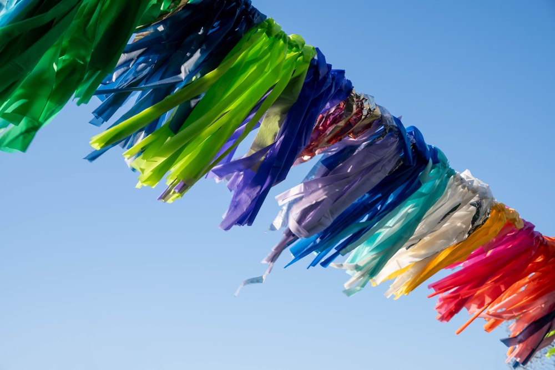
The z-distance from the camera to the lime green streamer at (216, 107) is 1.26 m.
